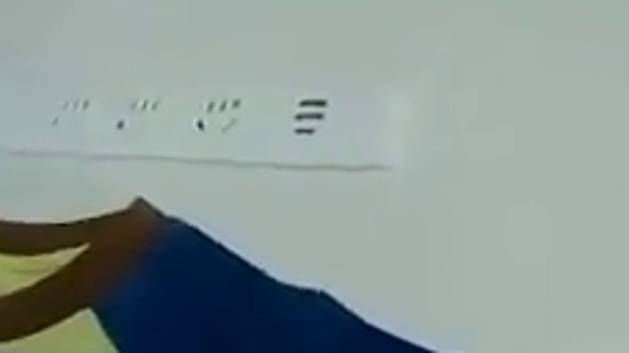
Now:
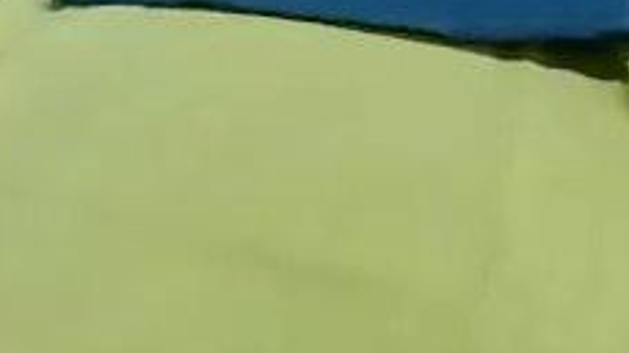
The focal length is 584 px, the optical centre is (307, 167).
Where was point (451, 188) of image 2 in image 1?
out of view
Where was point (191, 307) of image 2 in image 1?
out of view
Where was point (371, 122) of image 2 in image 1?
out of view
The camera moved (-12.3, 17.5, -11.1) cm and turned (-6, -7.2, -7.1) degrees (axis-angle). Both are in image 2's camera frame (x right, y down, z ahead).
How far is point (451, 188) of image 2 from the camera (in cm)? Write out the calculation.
Same point in image 1: out of view, so can't triangulate
Depth ≈ 16.8 cm
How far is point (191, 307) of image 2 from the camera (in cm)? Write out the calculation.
Same point in image 1: out of view, so can't triangulate
Depth ≈ 15.0 cm
